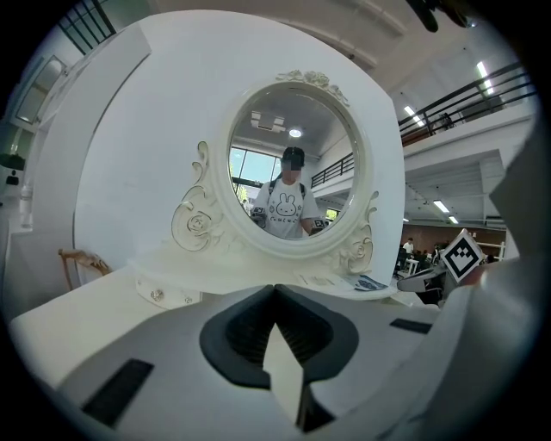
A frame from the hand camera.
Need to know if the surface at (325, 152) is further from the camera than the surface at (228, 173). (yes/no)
Yes.
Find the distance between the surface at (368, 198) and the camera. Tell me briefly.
The surface at (368, 198) has a depth from the camera of 0.39m.
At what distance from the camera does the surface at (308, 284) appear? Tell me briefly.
Looking through the camera, the surface at (308, 284) is about 0.29m away.
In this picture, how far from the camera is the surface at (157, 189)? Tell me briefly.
From the viewpoint of this photo, the surface at (157, 189) is 0.30m away.
